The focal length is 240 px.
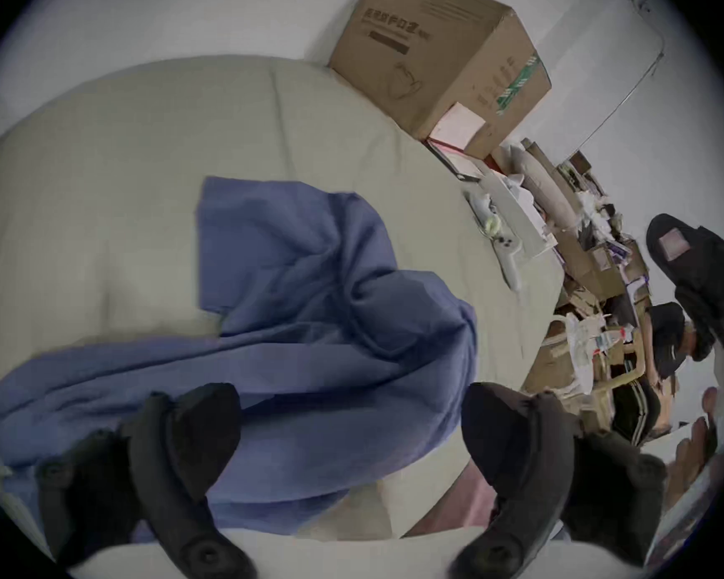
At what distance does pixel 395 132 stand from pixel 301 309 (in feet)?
1.756

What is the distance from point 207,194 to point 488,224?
20.67 inches

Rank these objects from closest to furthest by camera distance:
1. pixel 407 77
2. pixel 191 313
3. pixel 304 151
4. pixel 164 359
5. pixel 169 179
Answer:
pixel 164 359
pixel 191 313
pixel 169 179
pixel 304 151
pixel 407 77

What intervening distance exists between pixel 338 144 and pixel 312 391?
1.279 ft

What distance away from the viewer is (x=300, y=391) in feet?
0.540

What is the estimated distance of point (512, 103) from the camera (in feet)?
1.751

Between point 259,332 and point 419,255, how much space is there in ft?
0.760

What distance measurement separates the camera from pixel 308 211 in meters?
0.247

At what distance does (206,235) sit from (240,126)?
23.0 centimetres

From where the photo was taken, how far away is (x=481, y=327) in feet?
1.046

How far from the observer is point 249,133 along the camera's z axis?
285 millimetres

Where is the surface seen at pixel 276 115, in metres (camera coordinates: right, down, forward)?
(-0.154, -0.319, 0.336)

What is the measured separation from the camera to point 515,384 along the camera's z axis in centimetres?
30.6

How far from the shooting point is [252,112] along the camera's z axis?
1.030 ft

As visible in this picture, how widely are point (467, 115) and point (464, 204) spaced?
340mm

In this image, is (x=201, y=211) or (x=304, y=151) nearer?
(x=201, y=211)

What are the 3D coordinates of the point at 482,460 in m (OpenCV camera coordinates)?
(0.048, 0.067, 0.070)

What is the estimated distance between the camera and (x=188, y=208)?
0.649 ft

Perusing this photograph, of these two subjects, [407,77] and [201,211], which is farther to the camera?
[407,77]

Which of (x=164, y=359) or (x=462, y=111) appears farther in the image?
(x=462, y=111)

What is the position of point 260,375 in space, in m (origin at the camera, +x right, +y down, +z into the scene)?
(-0.074, 0.064, 0.156)

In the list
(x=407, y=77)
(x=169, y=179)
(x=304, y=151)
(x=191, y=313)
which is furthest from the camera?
(x=407, y=77)

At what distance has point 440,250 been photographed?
0.352 metres
